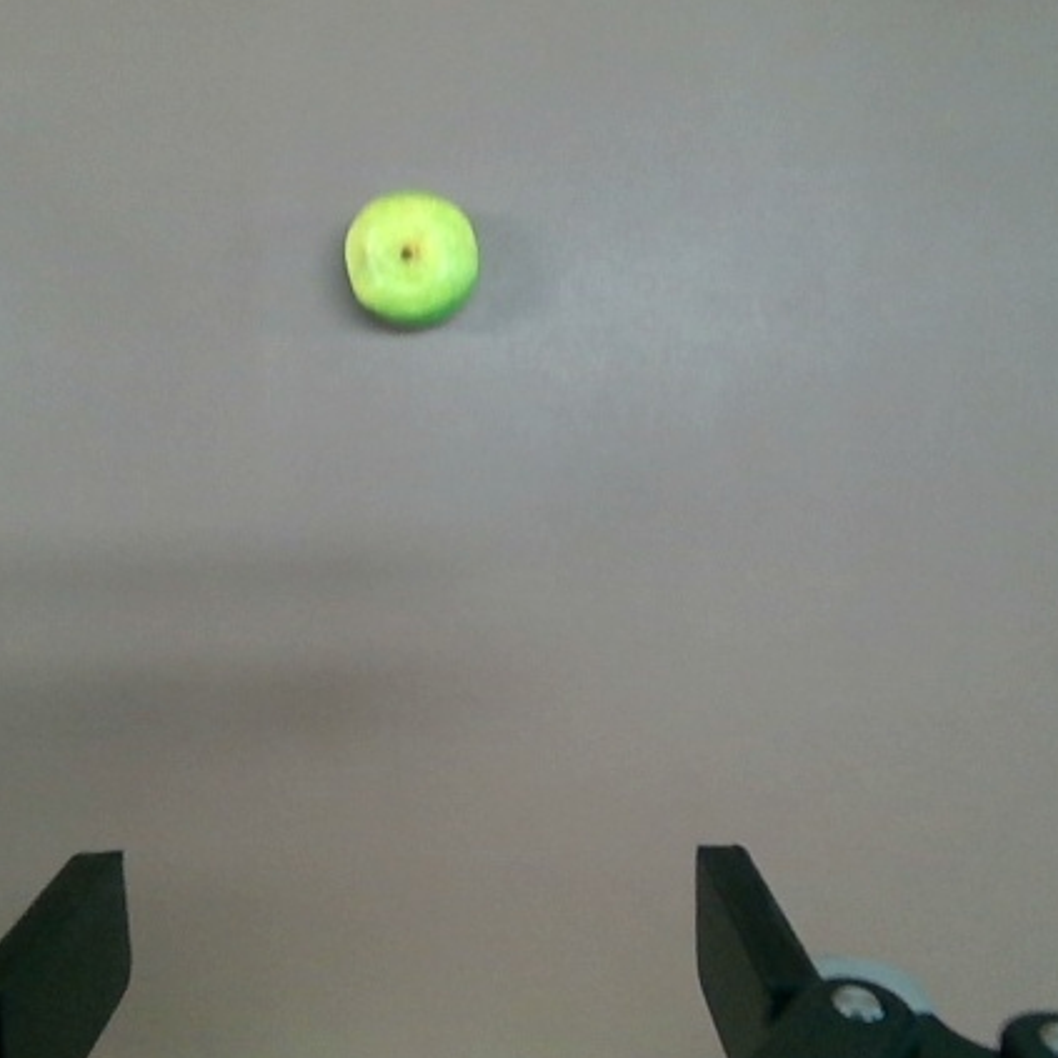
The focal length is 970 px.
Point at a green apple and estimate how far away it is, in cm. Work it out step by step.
Position in the image: (411, 253)
Edges: (411, 191), (411, 326)
Size in pixels = 326 - 191 = 135 px
Physical size ≈ 7.8 cm
Distance = focal length × physical size / size in pixels = 970 × 7.8 / 135 = 56.0 cm
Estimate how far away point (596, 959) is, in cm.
67.8
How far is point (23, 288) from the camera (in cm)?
61.9
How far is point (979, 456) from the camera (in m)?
0.646
